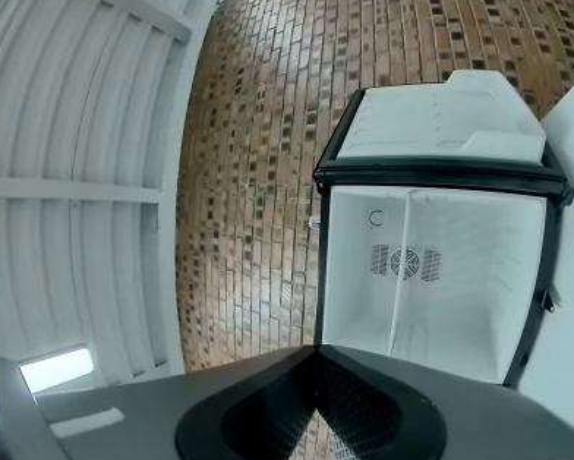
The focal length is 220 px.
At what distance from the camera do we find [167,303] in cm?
157.5

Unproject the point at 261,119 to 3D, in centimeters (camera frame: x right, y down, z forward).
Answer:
(-13.3, -53.9, 102.6)

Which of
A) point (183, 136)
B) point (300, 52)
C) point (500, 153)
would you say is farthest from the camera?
point (183, 136)

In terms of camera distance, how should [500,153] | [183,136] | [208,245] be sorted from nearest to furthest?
[500,153] < [208,245] < [183,136]

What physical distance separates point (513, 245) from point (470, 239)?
124 mm

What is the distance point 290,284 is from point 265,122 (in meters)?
0.767

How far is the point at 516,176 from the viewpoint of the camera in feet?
0.753

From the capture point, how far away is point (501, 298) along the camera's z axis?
354mm

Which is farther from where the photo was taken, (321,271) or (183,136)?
(183,136)

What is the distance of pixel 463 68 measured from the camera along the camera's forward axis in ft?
1.745

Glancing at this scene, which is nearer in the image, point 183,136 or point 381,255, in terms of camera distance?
point 381,255

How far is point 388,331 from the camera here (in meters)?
0.512

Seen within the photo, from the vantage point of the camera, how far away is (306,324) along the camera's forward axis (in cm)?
90.2

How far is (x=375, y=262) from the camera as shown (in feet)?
1.974

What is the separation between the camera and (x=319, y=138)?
854 millimetres

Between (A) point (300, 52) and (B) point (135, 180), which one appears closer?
(A) point (300, 52)

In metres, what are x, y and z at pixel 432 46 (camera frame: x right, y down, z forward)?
(0.519, -0.704, 0.583)

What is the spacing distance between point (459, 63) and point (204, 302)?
5.565ft

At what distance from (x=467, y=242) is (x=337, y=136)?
42.4 cm

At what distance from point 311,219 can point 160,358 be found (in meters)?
2.146

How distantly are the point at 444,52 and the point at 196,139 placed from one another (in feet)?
4.455

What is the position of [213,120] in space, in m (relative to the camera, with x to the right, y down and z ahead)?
(-0.448, -0.645, 1.233)

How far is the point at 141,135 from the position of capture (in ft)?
5.293
